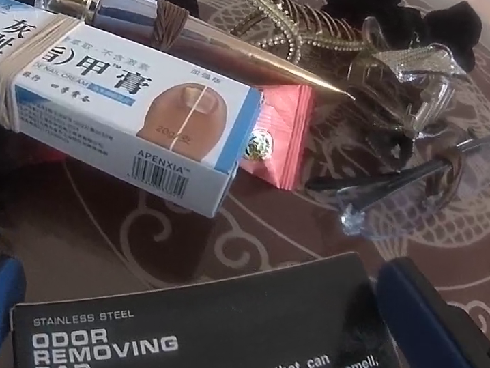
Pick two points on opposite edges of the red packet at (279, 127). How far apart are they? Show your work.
Real span: about 3.8 cm
Opposite edges: (266, 180), (290, 85)
Span in pixels = sqrt((290 - 266)^2 + (180 - 85)^2) = 98 px
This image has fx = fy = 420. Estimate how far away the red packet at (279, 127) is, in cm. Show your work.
Distance from the camera = focal length * real span / span in pixels = 420 * 3.8 / 98 = 16.3 cm
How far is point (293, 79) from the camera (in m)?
0.158
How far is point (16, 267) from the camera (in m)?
0.101
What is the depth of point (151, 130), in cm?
10.6
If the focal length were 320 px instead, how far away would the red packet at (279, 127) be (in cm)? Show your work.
Distance from the camera = focal length * real span / span in pixels = 320 * 3.8 / 98 = 12.4 cm
